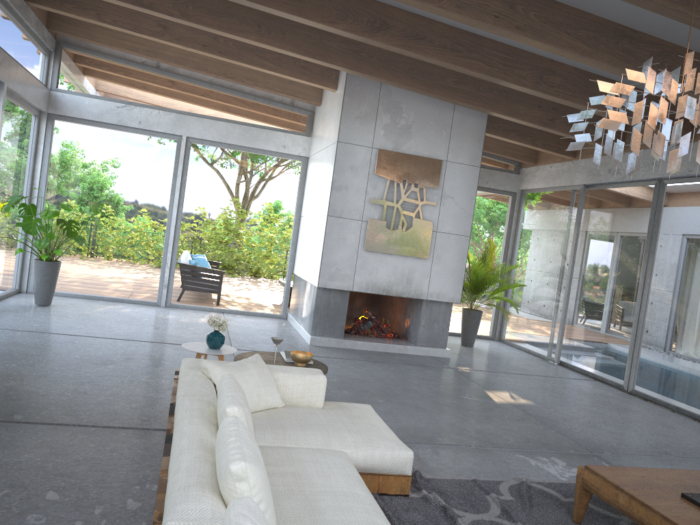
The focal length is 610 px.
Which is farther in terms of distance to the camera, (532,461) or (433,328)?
(433,328)

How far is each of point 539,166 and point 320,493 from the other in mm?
8667

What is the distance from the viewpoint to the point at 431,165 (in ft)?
26.7

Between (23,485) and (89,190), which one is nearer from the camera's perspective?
(23,485)

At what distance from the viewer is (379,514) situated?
260 centimetres

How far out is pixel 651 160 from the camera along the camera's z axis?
770 centimetres

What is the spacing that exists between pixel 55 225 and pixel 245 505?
7.79 metres

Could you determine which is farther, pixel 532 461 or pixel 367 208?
pixel 367 208

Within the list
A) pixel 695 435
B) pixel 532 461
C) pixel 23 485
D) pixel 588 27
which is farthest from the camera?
pixel 695 435

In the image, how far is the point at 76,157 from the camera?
9.10 m

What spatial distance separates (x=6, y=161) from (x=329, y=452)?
6.67 m

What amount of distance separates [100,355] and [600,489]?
4.61 meters

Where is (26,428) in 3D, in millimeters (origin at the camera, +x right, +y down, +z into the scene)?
(-2021, 1039, 3784)

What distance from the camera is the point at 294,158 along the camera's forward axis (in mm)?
9838

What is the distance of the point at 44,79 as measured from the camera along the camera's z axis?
8.81 m

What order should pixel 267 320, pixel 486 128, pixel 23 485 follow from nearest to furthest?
pixel 23 485, pixel 486 128, pixel 267 320

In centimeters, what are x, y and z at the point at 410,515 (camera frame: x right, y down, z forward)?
(33, 137, 330)

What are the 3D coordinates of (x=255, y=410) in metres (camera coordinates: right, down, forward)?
(-0.58, 0.91, 3.71)

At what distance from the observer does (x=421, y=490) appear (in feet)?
11.8

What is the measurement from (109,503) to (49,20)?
25.0 feet

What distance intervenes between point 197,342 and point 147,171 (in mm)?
5607

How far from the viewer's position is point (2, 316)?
705 centimetres

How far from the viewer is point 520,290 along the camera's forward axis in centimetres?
1046
